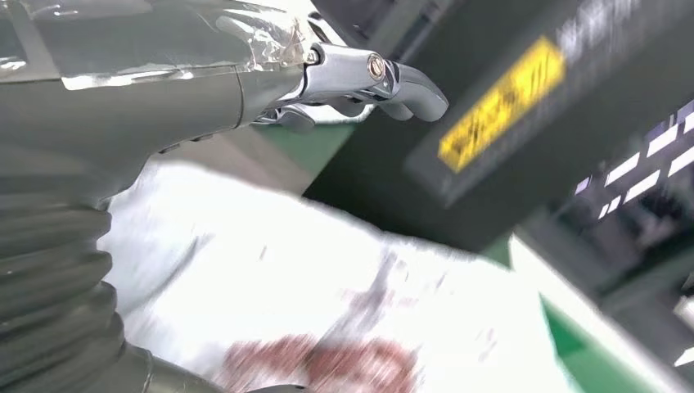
The range from the camera to the surface at (335, 207) is 12 in.
